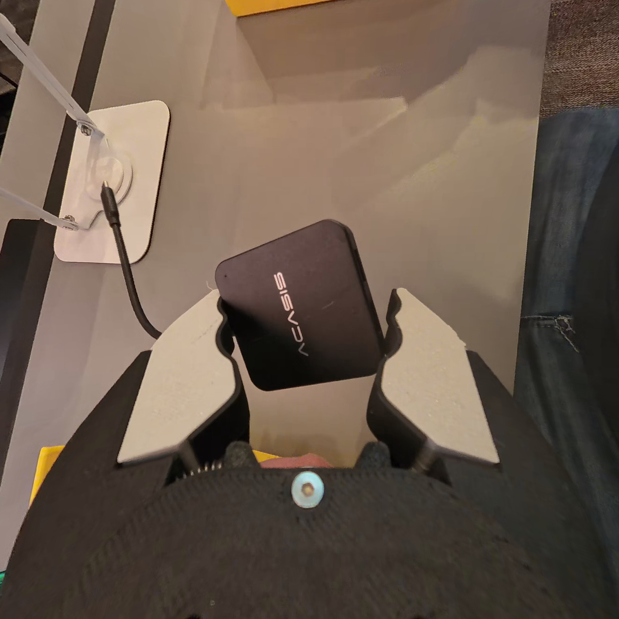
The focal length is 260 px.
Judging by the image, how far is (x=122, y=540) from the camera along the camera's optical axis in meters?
0.043

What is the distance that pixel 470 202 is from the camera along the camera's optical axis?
9.41 inches

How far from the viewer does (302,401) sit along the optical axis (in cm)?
25.8

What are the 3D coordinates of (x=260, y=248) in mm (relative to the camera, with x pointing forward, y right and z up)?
(104, -20, 24)

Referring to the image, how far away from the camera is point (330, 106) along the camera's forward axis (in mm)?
287

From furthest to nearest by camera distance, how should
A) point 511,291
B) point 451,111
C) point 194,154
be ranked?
point 194,154 → point 451,111 → point 511,291

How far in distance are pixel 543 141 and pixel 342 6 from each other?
269 mm

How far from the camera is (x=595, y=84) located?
32.67 inches

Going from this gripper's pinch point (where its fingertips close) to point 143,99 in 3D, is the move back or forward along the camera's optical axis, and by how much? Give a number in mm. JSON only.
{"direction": "forward", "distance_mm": 221}

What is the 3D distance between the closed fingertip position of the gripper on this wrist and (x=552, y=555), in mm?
119

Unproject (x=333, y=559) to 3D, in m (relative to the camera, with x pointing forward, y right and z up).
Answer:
(0.041, 0.004, -0.039)

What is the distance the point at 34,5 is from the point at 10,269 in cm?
269.3

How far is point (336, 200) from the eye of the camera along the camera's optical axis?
0.896 ft

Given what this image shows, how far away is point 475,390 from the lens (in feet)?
0.238

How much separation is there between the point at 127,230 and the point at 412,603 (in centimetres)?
41.9

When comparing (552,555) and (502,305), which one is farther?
(502,305)

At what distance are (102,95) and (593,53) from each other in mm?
1410

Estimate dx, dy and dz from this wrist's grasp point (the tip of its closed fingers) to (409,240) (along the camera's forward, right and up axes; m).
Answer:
(0.107, 0.096, 0.056)

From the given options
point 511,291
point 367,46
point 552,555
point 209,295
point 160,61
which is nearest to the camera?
point 552,555

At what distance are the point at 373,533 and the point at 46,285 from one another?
1.680 feet

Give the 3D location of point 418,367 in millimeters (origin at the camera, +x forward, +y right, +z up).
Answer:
(80, 33, -18)

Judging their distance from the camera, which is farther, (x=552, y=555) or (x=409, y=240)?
(x=409, y=240)

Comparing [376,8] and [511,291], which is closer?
[511,291]

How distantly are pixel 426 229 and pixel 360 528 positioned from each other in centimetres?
25.4

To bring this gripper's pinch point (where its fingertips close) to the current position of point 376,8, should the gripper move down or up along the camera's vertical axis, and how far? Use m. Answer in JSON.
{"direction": "up", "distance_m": 0.320}

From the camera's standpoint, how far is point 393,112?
0.267 metres

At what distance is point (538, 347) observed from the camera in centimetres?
23.6
